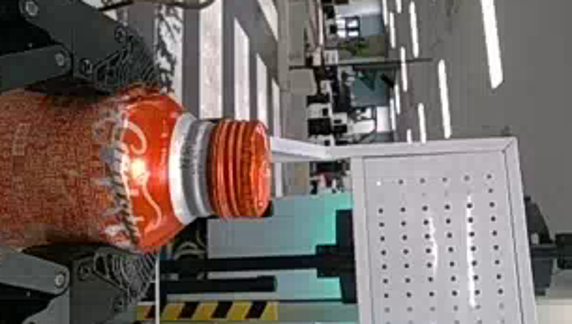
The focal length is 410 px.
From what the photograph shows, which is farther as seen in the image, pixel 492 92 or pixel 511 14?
pixel 492 92

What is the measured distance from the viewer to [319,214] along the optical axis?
6.523 ft

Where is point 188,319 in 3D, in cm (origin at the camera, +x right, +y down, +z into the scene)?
(-50.3, 81.7, 210.5)

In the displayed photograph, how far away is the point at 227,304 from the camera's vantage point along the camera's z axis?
2.124 metres

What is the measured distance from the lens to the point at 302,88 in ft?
26.093

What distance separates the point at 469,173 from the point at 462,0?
544.7 centimetres

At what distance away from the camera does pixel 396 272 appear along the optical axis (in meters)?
0.455

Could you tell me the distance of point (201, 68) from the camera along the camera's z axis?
341.6 cm

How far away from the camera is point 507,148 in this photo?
455 millimetres

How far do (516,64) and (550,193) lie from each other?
1264mm

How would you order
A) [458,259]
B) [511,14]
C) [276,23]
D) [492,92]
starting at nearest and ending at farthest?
[458,259] → [511,14] → [492,92] → [276,23]

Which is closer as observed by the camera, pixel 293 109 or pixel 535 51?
pixel 535 51

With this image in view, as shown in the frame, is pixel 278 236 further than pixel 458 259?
Yes

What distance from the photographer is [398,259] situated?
0.456m

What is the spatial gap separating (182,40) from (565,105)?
2.809 m

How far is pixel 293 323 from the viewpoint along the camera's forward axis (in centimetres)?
197.6

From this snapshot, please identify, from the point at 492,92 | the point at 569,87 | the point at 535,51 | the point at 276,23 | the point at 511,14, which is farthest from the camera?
the point at 276,23

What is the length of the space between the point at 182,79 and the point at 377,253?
2814 millimetres

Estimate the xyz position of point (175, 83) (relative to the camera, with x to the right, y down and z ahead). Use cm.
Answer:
(-78.0, -55.8, 291.9)

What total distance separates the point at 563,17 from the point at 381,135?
625.4 centimetres

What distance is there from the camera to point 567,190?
9.053 feet

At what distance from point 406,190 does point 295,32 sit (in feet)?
24.509

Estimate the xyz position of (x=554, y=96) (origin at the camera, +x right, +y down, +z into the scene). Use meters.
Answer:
(1.987, -0.487, 2.916)
